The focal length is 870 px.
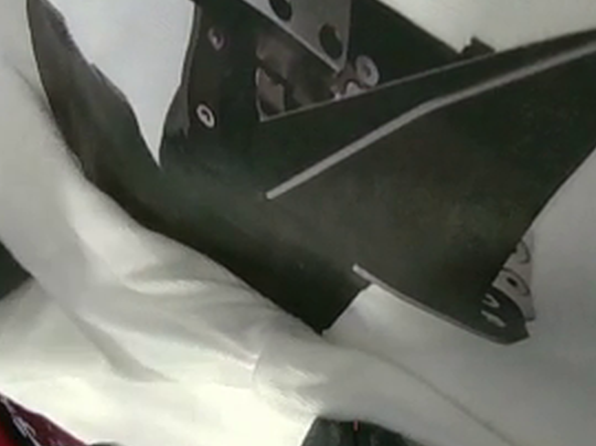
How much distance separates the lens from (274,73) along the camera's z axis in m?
0.11

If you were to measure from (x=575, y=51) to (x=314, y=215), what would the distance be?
4.6 cm

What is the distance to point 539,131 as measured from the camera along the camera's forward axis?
0.09 m

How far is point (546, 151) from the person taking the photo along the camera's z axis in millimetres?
87

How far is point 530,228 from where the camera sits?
92mm

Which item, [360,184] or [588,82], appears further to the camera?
[360,184]

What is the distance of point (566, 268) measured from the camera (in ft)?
0.30

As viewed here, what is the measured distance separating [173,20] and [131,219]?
0.151 ft

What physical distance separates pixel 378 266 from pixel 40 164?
0.08m

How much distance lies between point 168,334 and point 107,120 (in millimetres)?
37

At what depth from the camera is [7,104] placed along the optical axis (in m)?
0.17

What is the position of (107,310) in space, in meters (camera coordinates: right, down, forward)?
(-0.034, 0.016, 0.158)

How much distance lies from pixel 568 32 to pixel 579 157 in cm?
1.3

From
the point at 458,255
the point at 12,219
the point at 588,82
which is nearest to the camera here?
the point at 588,82

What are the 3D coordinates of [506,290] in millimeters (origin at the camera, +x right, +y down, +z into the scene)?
(24, 8, 99)

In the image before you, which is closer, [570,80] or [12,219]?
[570,80]

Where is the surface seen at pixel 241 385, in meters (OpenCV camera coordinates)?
(-0.010, 0.028, 0.151)

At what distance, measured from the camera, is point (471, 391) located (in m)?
0.12

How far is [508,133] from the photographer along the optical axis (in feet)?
0.29

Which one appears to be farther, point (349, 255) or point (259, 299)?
point (259, 299)

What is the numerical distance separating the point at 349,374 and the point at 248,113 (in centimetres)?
4.3

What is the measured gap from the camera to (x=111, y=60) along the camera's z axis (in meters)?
0.14

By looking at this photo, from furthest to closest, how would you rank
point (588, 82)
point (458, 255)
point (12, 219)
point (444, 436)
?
1. point (12, 219)
2. point (444, 436)
3. point (458, 255)
4. point (588, 82)
